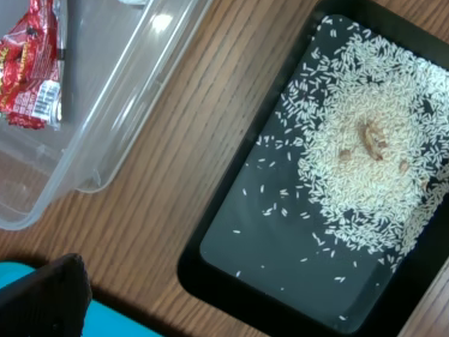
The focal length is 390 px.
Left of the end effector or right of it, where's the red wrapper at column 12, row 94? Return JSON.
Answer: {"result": "left"}
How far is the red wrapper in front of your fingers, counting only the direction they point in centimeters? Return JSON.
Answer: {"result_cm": 21.8}
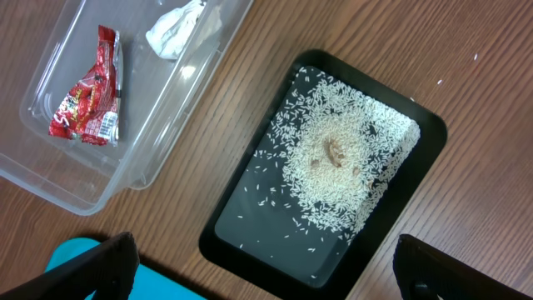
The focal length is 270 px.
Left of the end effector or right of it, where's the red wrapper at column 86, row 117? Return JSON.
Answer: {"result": "left"}
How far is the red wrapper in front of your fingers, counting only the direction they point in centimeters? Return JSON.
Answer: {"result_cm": 21.8}
